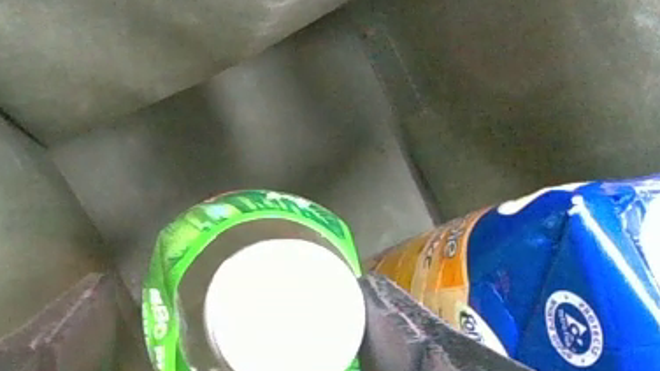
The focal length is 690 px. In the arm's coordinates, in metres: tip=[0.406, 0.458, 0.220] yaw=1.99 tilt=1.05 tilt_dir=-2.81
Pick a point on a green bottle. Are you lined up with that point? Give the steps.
Green bottle: pixel (255, 327)
Where the gripper would land if lowered straight down: (234, 286)
Offset right in the picture ~ 0.000 m
Offset up in the picture ~ -0.009 m
Picture right, in the arm's axes = (cos(yaw), sin(yaw)) = (cos(1.99), sin(1.99)) = (-0.407, 0.913)
Picture up, in the arm's axes = (-sin(yaw), cos(yaw)) = (-0.913, -0.407)
Move = offset right * picture right + offset up * picture up = 0.000 * (-0.407, 0.913) + (-0.009) * (-0.913, -0.407) = (0.008, 0.004) m
Target = tip + move = (0.406, 0.458) + (0.008, 0.004) = (0.414, 0.462) m
Length of the move = sqrt(0.008**2 + 0.004**2) = 0.009 m
Lined up (within 0.02 m)? 0.009 < 0.02, so yes
